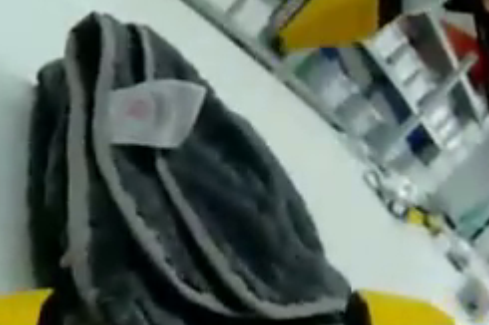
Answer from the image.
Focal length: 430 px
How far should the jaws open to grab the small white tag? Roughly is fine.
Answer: 28 millimeters
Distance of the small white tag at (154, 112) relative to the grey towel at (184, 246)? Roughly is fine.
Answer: 57 millimeters
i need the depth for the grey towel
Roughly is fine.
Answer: 151 millimeters
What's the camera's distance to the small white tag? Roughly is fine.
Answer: 177 millimeters
